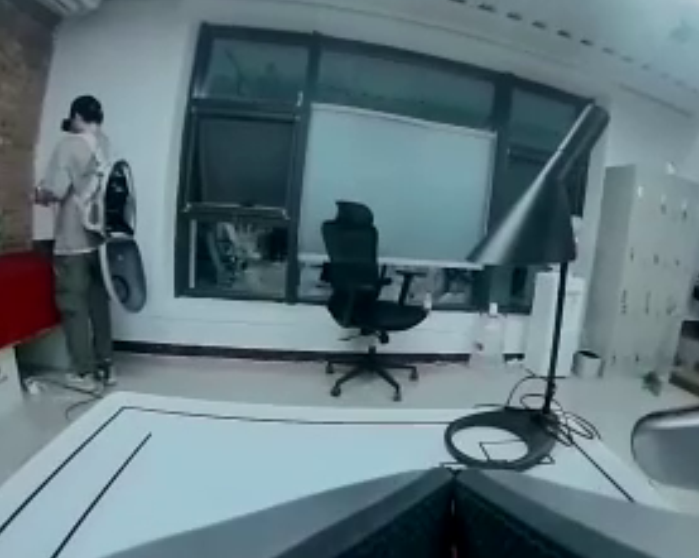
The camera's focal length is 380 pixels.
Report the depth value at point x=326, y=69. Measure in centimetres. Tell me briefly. Around 295 cm.
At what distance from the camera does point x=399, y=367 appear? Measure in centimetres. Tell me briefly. Approximately 280 cm.
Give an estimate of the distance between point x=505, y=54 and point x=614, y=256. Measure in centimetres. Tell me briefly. Roughly 190 cm in a straight line.
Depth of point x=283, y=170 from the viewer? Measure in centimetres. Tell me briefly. I'd say 301 cm.
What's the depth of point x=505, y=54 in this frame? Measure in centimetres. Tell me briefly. About 267 cm.
